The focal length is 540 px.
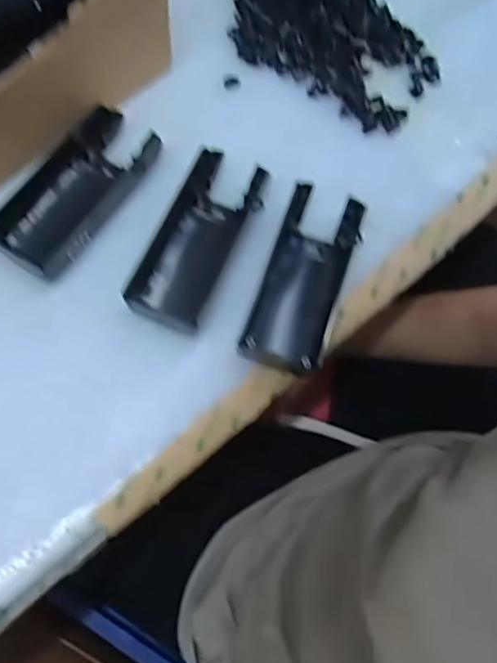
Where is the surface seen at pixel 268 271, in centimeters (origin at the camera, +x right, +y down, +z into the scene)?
(1.2, -3.5, 31.4)

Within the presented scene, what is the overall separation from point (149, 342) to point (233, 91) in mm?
179

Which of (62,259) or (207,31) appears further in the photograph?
(207,31)

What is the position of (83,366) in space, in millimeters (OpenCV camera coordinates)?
(-90, 19, 298)

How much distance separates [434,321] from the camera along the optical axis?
437 mm

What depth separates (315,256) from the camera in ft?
1.043

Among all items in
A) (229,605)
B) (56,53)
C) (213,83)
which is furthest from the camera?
(229,605)

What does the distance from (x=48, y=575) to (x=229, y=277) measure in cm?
17.7

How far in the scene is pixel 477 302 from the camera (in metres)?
0.418

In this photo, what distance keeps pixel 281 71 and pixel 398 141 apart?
92 millimetres

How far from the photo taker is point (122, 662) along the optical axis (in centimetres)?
60.1

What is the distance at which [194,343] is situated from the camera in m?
0.304

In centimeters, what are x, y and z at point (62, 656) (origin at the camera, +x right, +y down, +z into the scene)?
(-18.7, 32.4, 56.6)

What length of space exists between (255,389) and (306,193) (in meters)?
0.117

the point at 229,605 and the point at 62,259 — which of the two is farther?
the point at 229,605

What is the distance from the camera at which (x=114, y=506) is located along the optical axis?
0.280 meters

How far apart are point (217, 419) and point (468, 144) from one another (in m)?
0.240

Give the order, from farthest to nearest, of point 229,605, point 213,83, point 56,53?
point 229,605
point 213,83
point 56,53

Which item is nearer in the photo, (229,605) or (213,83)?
(213,83)

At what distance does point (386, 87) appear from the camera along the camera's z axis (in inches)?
13.87

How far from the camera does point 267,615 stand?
1.208 ft

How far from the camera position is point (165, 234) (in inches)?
12.26

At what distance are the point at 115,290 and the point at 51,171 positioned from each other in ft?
0.281
